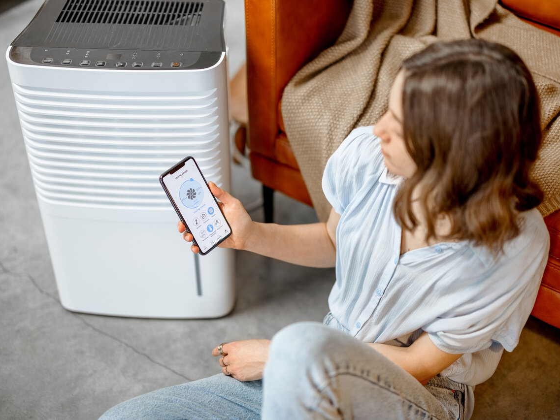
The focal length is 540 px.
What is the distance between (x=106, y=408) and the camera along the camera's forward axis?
1137 millimetres

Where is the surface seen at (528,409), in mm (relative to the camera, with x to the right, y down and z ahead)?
(534, 429, 1175)

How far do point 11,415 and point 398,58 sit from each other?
3.69 feet

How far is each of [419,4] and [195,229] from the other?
841 millimetres

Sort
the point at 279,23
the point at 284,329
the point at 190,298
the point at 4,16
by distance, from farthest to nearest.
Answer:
1. the point at 4,16
2. the point at 190,298
3. the point at 279,23
4. the point at 284,329

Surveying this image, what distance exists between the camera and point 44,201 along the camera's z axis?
1064 mm

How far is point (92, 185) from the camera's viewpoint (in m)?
1.03

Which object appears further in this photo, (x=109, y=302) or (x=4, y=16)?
(x=4, y=16)

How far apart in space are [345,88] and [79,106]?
0.55 meters

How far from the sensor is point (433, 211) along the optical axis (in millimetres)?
674

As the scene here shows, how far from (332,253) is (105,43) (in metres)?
0.54

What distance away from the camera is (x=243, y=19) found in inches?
97.4

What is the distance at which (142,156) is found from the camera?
0.99 meters

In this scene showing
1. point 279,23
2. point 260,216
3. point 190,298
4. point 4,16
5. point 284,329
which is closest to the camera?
point 284,329

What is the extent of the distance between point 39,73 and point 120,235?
1.24ft

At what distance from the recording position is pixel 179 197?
0.85 metres

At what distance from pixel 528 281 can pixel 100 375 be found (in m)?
0.91

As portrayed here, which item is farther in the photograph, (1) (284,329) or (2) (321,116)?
(2) (321,116)

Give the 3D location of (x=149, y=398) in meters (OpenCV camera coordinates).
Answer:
(-0.20, 0.29, 0.81)

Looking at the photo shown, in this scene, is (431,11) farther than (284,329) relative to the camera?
Yes

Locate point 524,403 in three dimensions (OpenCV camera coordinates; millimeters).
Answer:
(530, 420, 1185)

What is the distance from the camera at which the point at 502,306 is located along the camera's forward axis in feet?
2.36

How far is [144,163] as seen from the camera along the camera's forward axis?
1.00 metres
